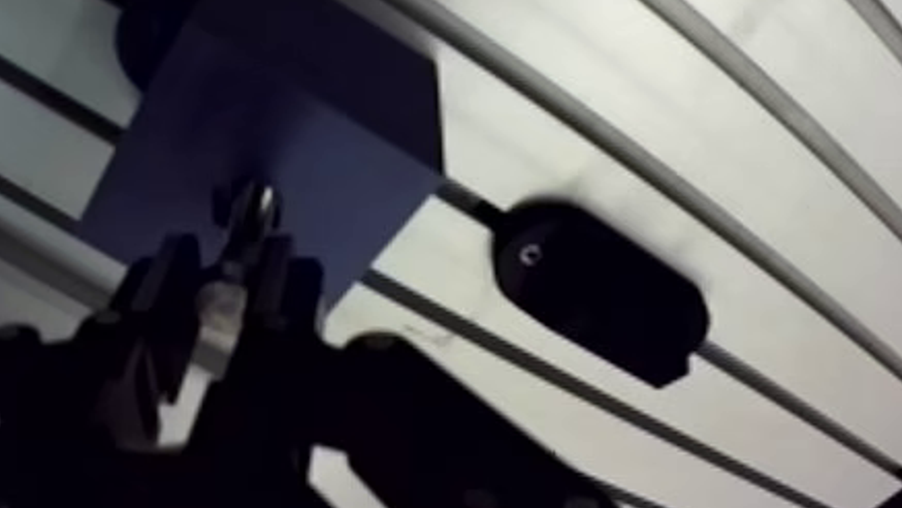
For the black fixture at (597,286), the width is 4.4 cm.
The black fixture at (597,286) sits 28.6 cm from the camera.
